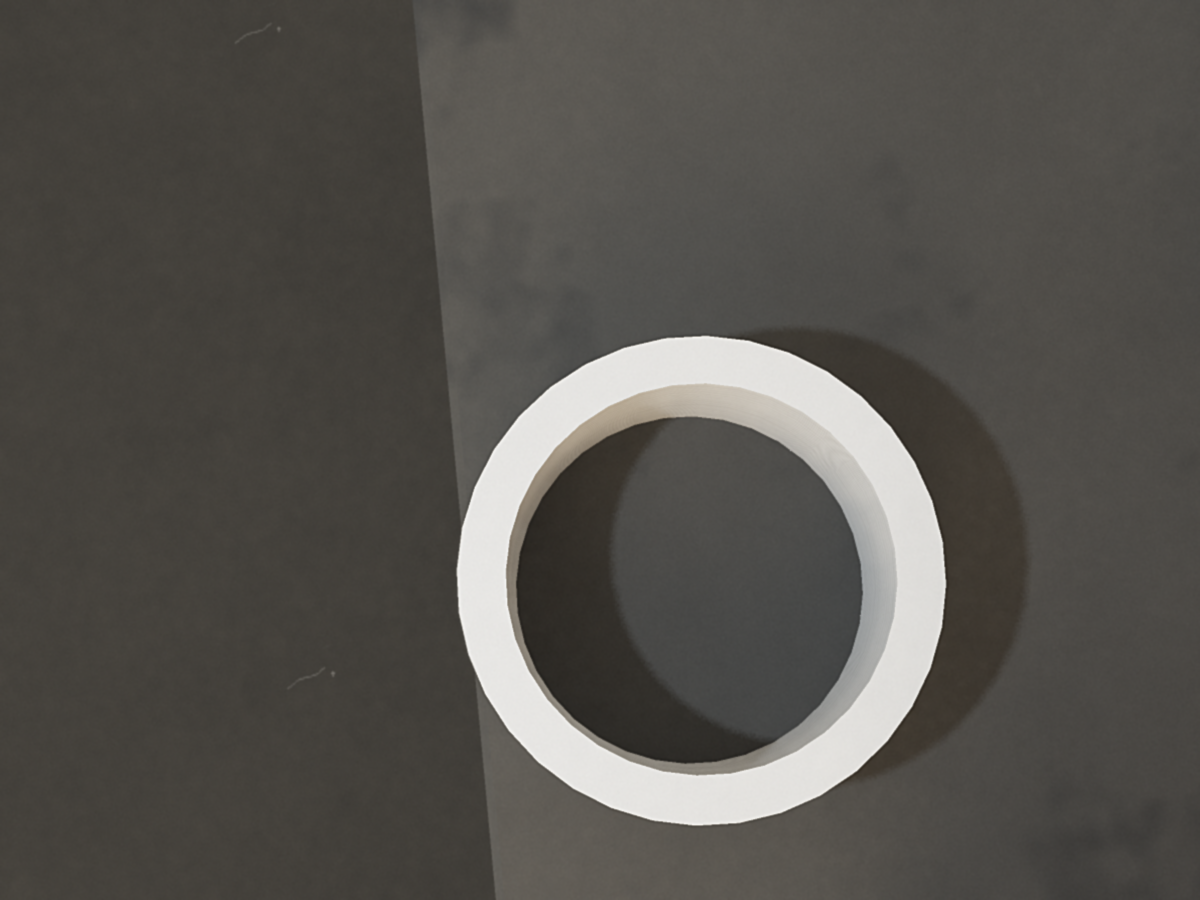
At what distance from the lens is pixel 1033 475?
41.6cm

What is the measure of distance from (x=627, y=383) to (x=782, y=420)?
0.126ft

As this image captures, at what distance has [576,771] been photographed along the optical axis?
36.1 cm

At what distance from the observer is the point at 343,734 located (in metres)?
1.024

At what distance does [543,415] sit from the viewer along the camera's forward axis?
0.369 meters

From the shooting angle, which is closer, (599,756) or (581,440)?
(599,756)

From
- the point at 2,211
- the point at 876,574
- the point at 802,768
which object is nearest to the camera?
the point at 802,768

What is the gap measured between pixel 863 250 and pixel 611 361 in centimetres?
8.1

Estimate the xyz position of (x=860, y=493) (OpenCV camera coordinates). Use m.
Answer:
(0.053, 0.009, 0.385)

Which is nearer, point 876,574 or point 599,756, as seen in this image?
point 599,756

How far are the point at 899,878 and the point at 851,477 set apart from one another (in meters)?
0.090

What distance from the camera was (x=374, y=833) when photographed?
1.018m

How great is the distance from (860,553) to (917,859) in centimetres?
6.7

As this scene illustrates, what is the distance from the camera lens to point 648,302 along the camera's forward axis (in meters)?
0.420

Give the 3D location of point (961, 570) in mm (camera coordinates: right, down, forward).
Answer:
(79, 26, 413)

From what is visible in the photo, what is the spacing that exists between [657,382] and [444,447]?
2.232 ft

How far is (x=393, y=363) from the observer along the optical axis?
1048mm

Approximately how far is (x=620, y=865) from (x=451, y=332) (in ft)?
0.401

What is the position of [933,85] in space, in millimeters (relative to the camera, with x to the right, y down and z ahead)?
(75, -82, 426)

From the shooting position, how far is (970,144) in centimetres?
42.5

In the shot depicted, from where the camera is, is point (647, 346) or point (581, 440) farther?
point (581, 440)

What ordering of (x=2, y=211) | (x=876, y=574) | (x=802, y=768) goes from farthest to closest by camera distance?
(x=2, y=211) → (x=876, y=574) → (x=802, y=768)

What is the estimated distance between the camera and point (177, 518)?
103.8 cm
